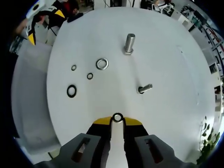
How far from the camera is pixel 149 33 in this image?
229 mm

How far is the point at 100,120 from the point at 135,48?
21.7 centimetres

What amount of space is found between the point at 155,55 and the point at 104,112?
230 mm

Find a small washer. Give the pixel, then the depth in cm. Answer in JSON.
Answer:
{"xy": [118, 117], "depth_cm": 12.0}

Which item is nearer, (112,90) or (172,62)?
(112,90)

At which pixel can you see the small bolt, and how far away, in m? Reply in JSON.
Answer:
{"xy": [144, 88], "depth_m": 0.147}

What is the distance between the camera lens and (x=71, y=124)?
0.516ft

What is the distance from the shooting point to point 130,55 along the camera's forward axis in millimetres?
198

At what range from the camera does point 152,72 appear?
0.616 ft

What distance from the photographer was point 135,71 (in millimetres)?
188

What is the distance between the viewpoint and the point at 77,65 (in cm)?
19.3

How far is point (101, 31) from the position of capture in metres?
0.224

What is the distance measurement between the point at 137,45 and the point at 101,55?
0.122m

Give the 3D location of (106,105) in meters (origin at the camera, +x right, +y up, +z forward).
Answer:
(-0.019, -0.048, 0.169)

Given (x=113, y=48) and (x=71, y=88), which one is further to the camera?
(x=113, y=48)

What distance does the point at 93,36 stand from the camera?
0.219 m

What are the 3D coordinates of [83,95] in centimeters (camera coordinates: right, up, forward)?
(-7.9, -2.6, 17.5)

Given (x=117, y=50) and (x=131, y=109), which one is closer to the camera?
(x=131, y=109)

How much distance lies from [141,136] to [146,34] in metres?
0.320
